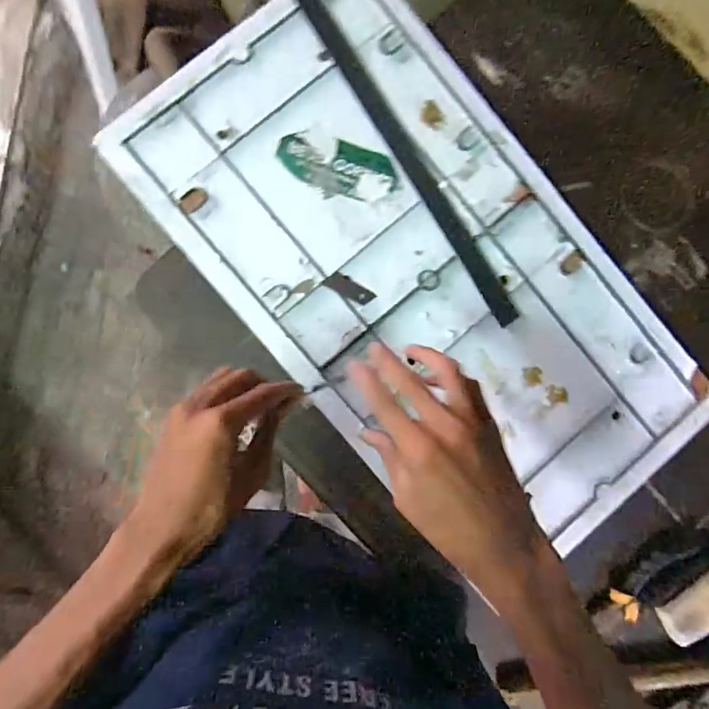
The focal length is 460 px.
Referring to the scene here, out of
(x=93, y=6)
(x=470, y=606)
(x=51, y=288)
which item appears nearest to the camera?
(x=470, y=606)

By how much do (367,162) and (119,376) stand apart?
108.4 cm

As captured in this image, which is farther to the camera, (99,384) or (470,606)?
(99,384)

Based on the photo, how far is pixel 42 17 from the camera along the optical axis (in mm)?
1085

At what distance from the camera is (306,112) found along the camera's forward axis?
18.09 inches

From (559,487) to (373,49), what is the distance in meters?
0.489

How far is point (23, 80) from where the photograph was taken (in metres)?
1.096

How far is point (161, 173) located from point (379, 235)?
8.63 inches

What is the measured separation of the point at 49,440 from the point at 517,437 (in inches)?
48.77

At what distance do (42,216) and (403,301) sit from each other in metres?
1.116

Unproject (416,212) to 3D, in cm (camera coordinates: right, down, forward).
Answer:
(6.5, -14.7, 46.6)

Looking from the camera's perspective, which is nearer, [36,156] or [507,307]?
[507,307]

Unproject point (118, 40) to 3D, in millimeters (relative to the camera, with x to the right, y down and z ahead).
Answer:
(-578, -778, 1154)

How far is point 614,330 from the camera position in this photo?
47.5 cm

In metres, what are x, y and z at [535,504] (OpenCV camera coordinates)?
(0.189, 0.154, 0.472)

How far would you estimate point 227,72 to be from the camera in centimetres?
45.6

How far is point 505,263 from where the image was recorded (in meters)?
0.475

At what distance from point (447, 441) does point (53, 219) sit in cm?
128.2

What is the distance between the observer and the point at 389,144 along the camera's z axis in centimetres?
46.2

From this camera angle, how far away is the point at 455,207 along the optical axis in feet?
1.535

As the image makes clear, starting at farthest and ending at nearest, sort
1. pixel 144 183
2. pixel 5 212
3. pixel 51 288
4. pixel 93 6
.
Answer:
pixel 51 288 → pixel 5 212 → pixel 93 6 → pixel 144 183

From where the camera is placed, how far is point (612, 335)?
47.6 cm
